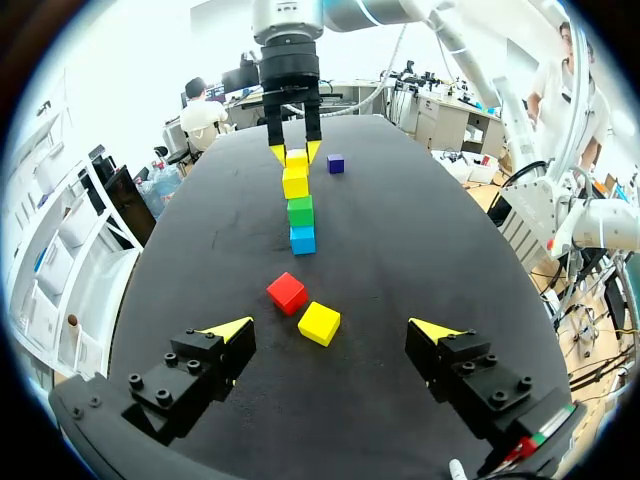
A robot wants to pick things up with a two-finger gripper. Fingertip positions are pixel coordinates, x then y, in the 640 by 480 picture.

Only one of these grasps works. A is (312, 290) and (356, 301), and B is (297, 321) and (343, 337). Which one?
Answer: B

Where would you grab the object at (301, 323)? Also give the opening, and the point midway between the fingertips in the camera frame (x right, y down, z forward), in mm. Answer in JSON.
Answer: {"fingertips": [[298, 316], [344, 338]], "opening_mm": 55, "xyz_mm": [-10, 87, 209]}

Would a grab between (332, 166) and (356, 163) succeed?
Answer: No

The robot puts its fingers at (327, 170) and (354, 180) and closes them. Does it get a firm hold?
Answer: No

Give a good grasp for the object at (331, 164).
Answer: [[323, 168], [347, 166]]

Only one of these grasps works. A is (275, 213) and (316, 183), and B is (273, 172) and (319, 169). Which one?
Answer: B

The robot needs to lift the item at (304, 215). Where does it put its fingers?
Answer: [[279, 190], [317, 187]]

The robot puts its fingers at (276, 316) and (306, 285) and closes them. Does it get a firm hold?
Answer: Yes

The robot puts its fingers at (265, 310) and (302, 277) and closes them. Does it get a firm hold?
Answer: Yes

